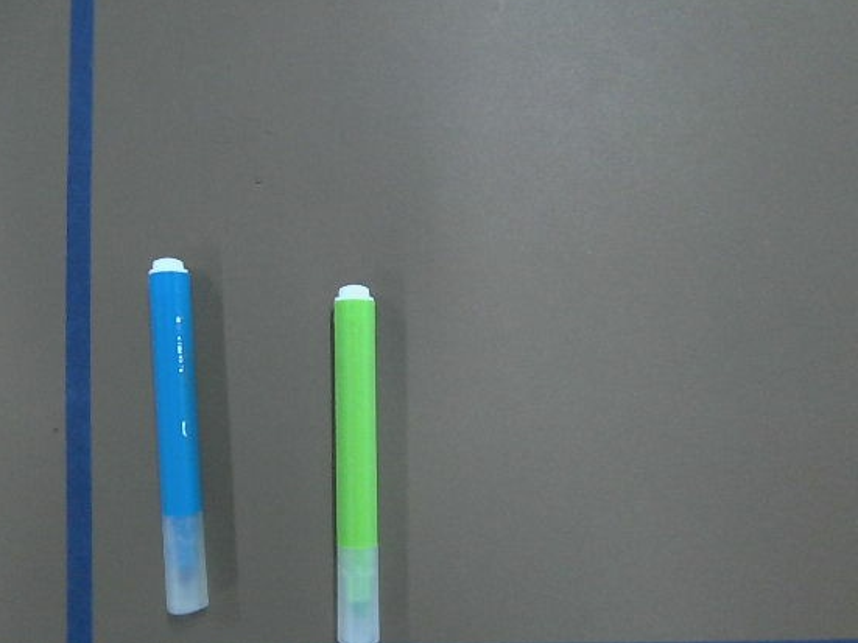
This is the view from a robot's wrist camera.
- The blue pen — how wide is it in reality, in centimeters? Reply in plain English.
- 1.5 cm, roughly.
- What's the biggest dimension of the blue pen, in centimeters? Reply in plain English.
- 13.4 cm.
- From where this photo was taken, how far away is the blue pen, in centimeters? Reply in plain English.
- 27.2 cm or so.
